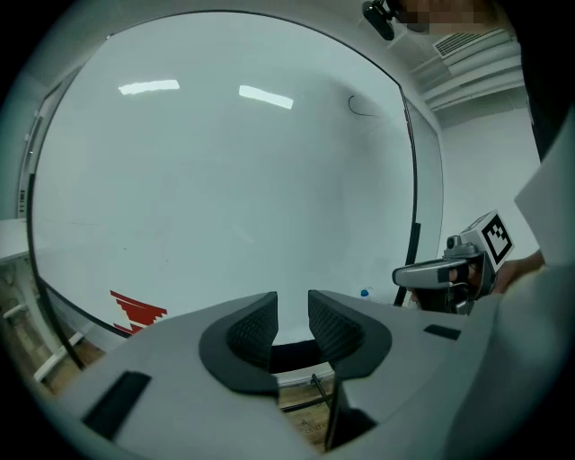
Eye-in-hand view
Prompt: distance camera pixel (302, 119)
(Unit: m) Just the number.
Response: 0.198

Prompt: How far away from the viewer does the marker @ (365, 292) sit (m)? Just the number.
Response: 0.278

Prompt: Depth to pixel (409, 200), please. (Unit: m) Just the number.
Response: 0.316

Prompt: Looking at this photo, is pixel (288, 339) farther from the camera than pixel (237, 259)?
Response: Yes.

Prompt: Tell me the distance from the viewpoint to pixel (167, 265). (Unit: m) Just the number.
Response: 0.154

Prompt: Estimate how far from the lens pixel (188, 142) is. (Unit: m) Just the number.
Response: 0.149

Prompt: Is the separation between pixel (285, 294) and the camera under 0.089 meters?
Response: No.

